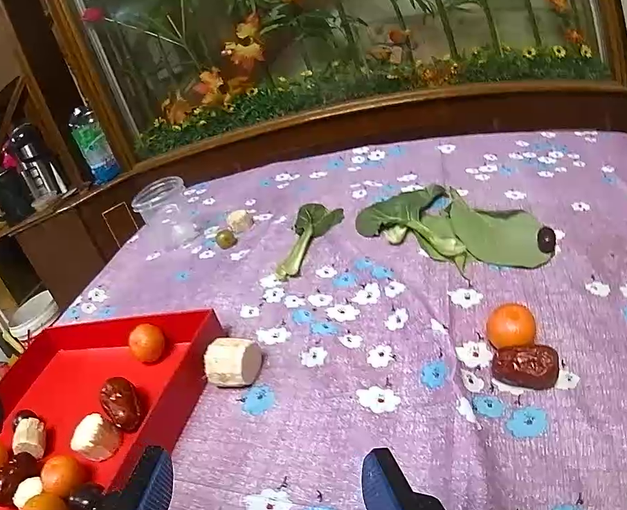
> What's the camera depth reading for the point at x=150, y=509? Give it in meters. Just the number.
0.08
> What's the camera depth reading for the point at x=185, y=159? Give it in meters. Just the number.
1.43
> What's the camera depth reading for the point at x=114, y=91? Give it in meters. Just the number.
1.40
